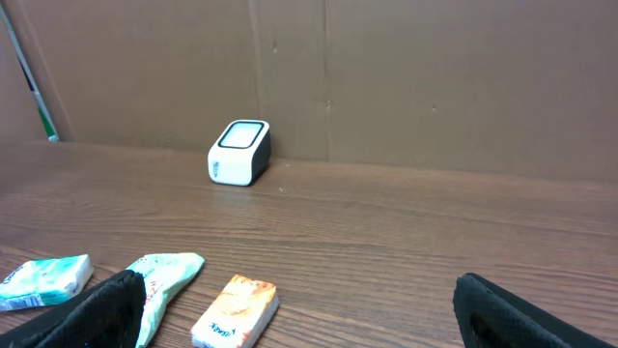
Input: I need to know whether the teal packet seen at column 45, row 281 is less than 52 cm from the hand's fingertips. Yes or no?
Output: yes
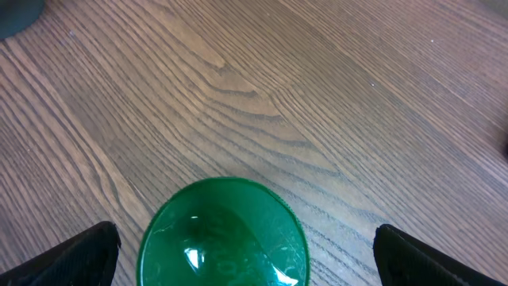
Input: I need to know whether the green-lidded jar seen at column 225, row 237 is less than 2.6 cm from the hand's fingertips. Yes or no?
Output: yes
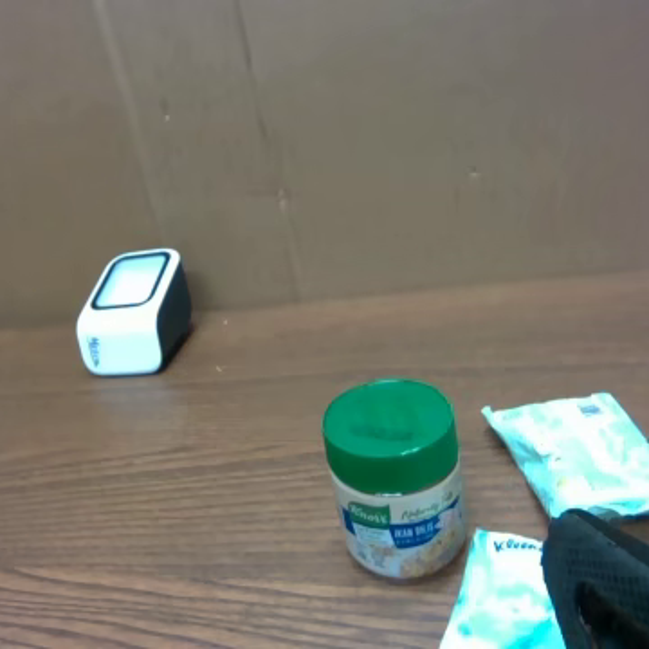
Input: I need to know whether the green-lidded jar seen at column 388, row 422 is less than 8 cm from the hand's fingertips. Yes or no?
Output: no
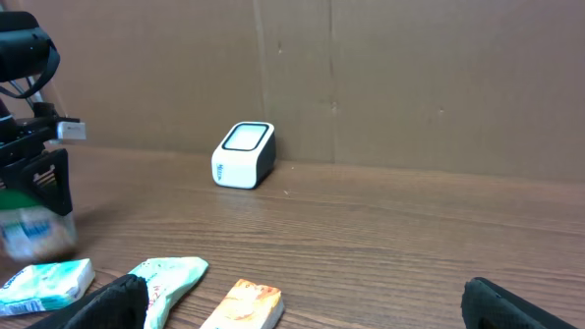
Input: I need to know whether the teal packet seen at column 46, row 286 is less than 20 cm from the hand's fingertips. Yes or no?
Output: no
